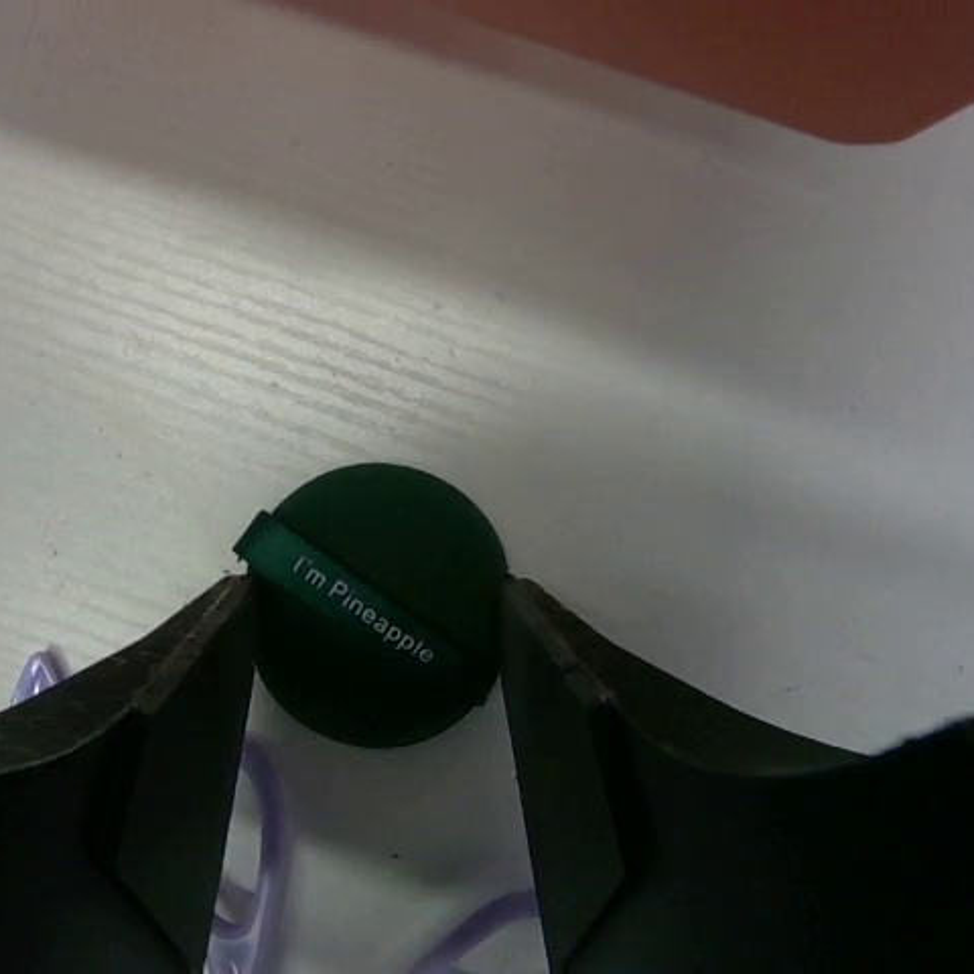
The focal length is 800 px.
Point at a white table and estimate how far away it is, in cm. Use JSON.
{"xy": [343, 266], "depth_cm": 15.3}
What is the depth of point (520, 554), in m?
0.152
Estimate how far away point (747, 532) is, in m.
0.150
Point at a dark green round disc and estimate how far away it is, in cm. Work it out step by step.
Pixel: (382, 559)
Edges: (351, 465), (408, 745)
Apparent size = sqrt((408 - 351)**2 + (745 - 465)**2) = 286 px
Actual size ~ 5.4 cm
Depth = focal length * actual size / apparent size = 800 * 5.4 / 286 = 15.1 cm
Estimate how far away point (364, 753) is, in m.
0.155
